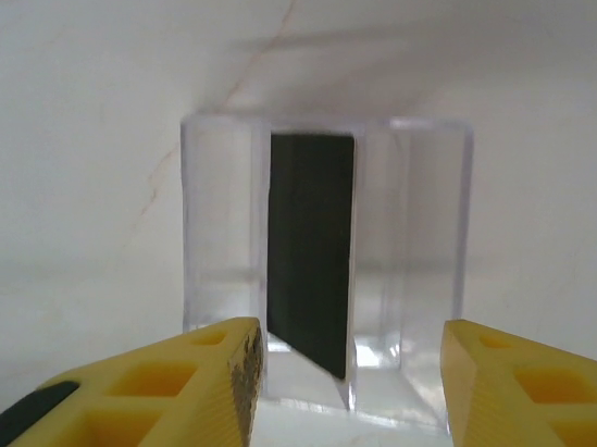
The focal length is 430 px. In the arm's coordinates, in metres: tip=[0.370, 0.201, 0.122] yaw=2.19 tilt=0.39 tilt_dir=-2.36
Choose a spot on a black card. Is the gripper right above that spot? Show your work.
Black card: at (311, 240)
Spot straight below the gripper: (365, 240)
Offset right in the image ~ -0.020 m
Offset up in the image ~ 0.007 m
Image right, in the arm's axes = (cos(yaw), sin(yaw)) = (cos(2.19), sin(2.19)) = (-0.580, 0.814)
Image up, in the arm's axes = (-sin(yaw), cos(yaw)) = (-0.814, -0.580)
Move = offset right * image right + offset up * image up = -0.020 * (-0.580, 0.814) + 0.007 * (-0.814, -0.580) = (0.006, -0.020) m
New position = tip + move = (0.370, 0.201) + (0.006, -0.020) = (0.376, 0.181) m
Length of the move = sqrt(0.006**2 + (-0.020)**2) = 0.021 m
Lined up (within 0.02 m)? 0.021 >= 0.02, so no
